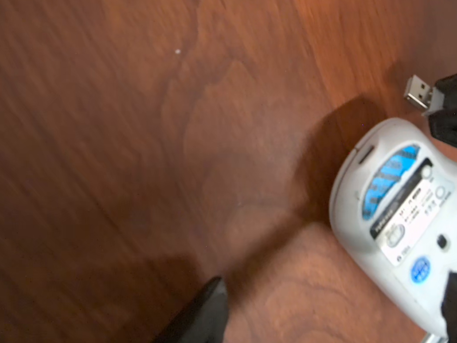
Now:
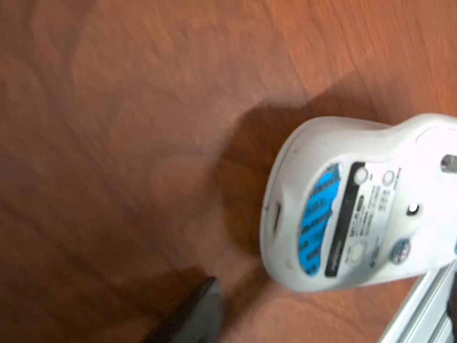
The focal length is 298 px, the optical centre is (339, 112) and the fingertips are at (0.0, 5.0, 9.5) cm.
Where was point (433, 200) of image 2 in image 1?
out of view
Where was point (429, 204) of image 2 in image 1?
[455, 247]
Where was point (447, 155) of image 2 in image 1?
out of view
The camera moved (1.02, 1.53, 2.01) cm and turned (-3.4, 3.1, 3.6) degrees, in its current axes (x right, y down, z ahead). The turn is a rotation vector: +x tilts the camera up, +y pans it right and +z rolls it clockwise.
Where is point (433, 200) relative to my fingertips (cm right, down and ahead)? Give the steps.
Match in image 1: out of view, so can't triangulate
Depth by eye ≈ 11.1 cm
Right of the camera ≈ 3.5 cm
Down from the camera ≈ 3.0 cm
Offset = (right, down, depth) - fingertips = (3.5, 3.0, 11.1) - (0.0, 5.0, 9.5) = (3.5, -2.0, 1.6) cm
Would the fingertips close on that exact spot? no
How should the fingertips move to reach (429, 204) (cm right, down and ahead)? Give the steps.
Match in image 1: (455, 247)
Lens distortion: small, but non-square pixels can throw off triangulation
Depth by eye ≈ 11.0 cm
Right of the camera ≈ 3.3 cm
Down from the camera ≈ 3.2 cm
Offset = (right, down, depth) - fingertips = (3.3, 3.2, 11.0) - (0.0, 5.0, 9.5) = (3.3, -1.8, 1.5) cm
Would the fingertips close on that exact spot? no
